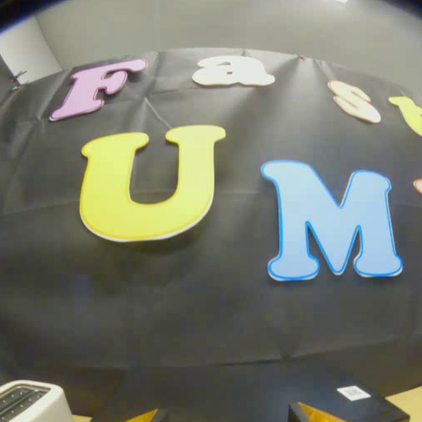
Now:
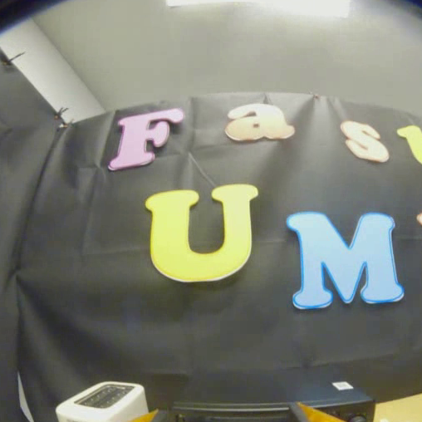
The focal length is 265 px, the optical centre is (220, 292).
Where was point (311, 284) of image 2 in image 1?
[293, 249]
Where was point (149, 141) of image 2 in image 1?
[100, 89]
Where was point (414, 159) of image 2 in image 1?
[407, 127]
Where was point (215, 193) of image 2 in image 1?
[170, 134]
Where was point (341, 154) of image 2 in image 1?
[328, 110]
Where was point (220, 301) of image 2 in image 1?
[170, 271]
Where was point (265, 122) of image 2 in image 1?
[241, 70]
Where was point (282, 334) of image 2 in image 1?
[253, 313]
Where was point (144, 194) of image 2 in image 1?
[84, 141]
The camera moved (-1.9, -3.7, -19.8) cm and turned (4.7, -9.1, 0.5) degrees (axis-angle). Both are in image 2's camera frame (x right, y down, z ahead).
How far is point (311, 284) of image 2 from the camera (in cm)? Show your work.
In image 1: (293, 249)
Lens distortion: too large to triangulate
Estimated depth ≈ 71.7 cm
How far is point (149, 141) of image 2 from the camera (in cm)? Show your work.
In image 1: (100, 89)
Lens distortion: too large to triangulate
Estimated depth ≈ 91.7 cm
